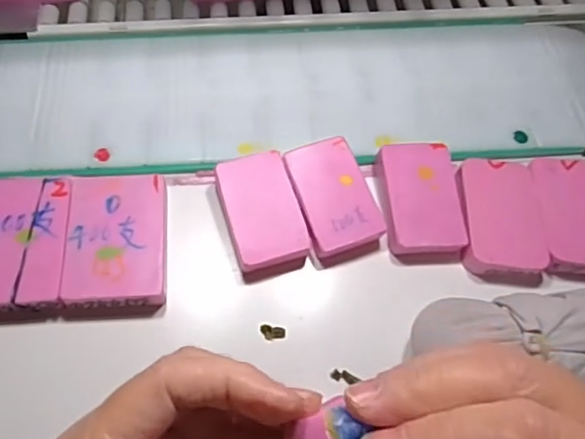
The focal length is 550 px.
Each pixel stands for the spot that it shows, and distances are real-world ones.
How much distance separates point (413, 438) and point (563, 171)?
0.845ft

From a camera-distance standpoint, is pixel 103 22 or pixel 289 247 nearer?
pixel 289 247

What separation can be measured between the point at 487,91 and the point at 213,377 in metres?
0.306

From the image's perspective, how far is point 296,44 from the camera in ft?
1.329

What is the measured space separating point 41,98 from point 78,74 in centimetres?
3.1

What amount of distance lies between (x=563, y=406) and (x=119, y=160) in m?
0.277

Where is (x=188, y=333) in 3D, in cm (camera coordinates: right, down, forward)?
(-6.1, 6.4, 32.3)

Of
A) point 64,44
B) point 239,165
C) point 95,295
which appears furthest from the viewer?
point 64,44

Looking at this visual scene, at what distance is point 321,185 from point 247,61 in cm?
12.0

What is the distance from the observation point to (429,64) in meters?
0.404

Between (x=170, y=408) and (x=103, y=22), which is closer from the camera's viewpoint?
(x=170, y=408)

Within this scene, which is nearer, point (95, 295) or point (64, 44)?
point (95, 295)

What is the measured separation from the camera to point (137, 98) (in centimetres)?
37.2

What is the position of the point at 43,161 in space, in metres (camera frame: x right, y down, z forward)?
(-0.168, -0.039, 0.348)

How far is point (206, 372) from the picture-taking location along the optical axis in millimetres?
188

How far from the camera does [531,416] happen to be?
16.6cm

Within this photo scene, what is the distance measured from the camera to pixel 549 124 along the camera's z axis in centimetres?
39.5

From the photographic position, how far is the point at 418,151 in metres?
0.357

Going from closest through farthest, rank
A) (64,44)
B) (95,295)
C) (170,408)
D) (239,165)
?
(170,408) < (95,295) < (239,165) < (64,44)

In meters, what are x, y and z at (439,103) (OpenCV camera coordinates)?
(0.103, -0.085, 0.394)

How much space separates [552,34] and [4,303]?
0.436 metres

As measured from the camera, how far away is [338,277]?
13.64 inches

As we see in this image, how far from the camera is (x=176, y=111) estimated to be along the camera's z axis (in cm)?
37.1
